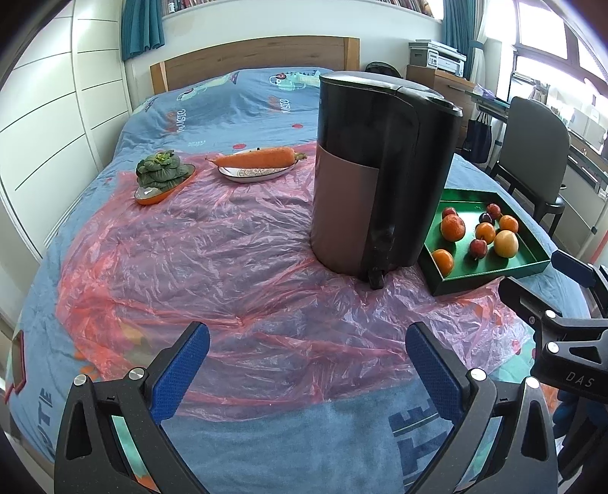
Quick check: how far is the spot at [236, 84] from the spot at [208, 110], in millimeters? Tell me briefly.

The distance of the spot at [236, 84] from the spot at [208, 110] is about 203 millimeters.

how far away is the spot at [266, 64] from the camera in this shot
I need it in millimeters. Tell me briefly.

The distance between the lens and the spot at [266, 64] is 1223 millimeters.

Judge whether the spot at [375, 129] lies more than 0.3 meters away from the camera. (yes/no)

No.

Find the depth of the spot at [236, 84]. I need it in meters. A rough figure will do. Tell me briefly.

Along the camera's viewing axis, the spot at [236, 84] is 0.91 meters out.

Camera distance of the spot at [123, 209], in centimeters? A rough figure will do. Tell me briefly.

The spot at [123, 209] has a depth from the camera of 43 centimeters.

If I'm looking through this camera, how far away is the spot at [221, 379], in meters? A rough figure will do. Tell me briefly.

From where the picture was taken, the spot at [221, 379] is about 0.20 meters away.

